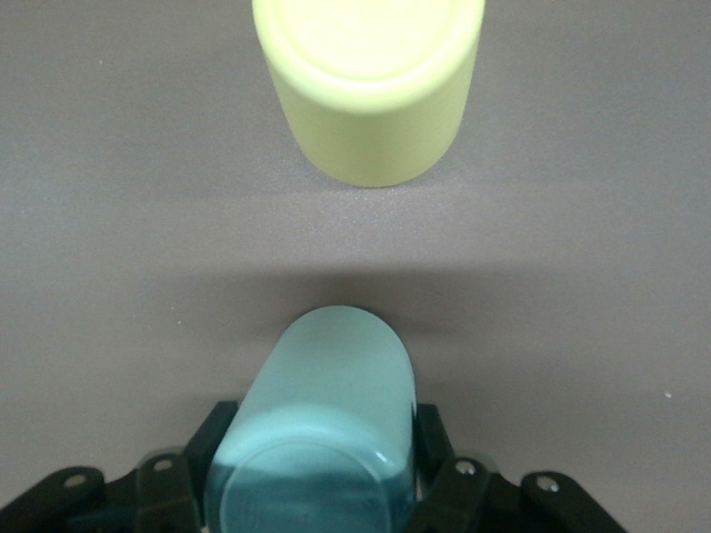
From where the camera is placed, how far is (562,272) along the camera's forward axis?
0.603 ft

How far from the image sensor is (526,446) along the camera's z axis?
0.624ft

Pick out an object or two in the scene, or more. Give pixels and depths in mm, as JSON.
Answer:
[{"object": "pale blue-green plastic cup", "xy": [321, 428], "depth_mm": 111}]

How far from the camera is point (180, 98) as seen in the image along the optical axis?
188mm

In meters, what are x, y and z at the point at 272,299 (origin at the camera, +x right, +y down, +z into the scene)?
(-0.038, 0.014, 0.192)

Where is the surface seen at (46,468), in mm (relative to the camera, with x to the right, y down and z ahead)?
(-149, 96, 204)

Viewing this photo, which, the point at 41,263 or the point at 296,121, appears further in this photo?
the point at 41,263

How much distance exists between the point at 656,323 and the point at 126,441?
245 mm

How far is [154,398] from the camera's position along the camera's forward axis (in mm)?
198

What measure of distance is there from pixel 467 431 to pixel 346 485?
0.097 meters

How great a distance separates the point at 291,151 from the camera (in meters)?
0.187

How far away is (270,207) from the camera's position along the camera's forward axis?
18.9 cm

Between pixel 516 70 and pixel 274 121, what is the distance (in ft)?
0.343

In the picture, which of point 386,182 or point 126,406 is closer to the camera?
point 386,182

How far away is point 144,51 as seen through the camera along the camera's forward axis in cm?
18.7

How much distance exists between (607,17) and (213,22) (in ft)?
0.543

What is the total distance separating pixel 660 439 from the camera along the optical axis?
0.612 feet

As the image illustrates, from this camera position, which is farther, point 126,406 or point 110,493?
point 126,406
